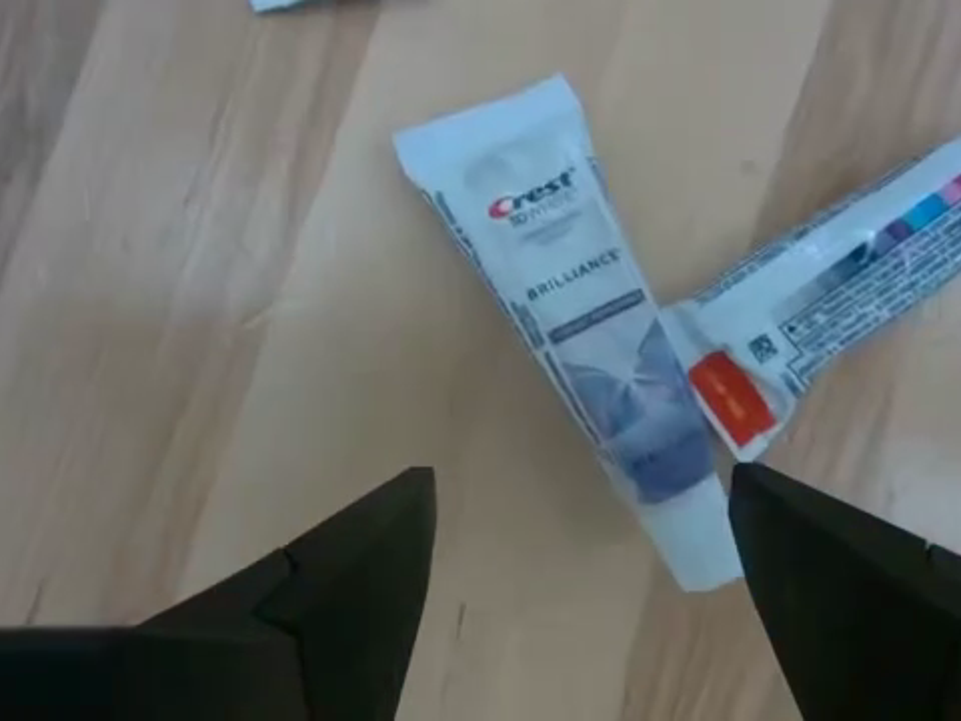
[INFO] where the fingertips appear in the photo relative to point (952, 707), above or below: above
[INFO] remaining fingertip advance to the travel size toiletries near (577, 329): 0.8 inches
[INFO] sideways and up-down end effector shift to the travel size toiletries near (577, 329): left 0.1 inches / up 0.8 inches
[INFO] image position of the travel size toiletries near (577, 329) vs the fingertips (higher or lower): higher
